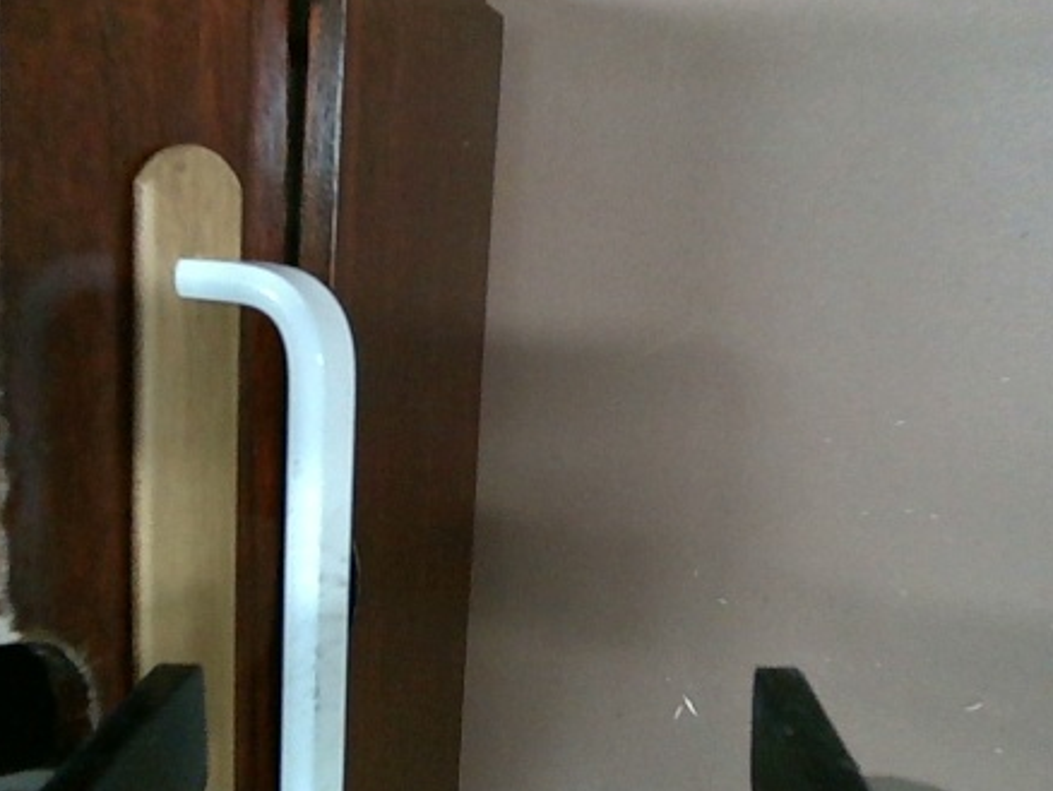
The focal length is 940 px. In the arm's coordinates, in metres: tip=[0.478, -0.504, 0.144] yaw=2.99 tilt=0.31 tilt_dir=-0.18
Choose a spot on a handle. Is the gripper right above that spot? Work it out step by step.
Handle: at (284, 294)
Going straight down, the gripper lands at: (648, 513)
Offset right in the image ≈ -0.032 m
Offset up in the image ≈ 0.075 m
Image right, in the arm's axes = (cos(yaw), sin(yaw)) = (cos(2.99), sin(2.99)) = (-0.989, 0.151)
Image up, in the arm's axes = (-sin(yaw), cos(yaw)) = (-0.151, -0.989)
Move = offset right × image right + offset up × image up = -0.032 × (-0.989, 0.151) + 0.075 × (-0.151, -0.989) = (0.020, -0.079) m
Goal = tip + move = (0.478, -0.504) + (0.020, -0.079) = (0.498, -0.583) m
Distance to move = √(0.020² + (-0.079)²) = 0.081 m
Lined up (within 0.02 m)? 0.081 ≥ 0.02, so no
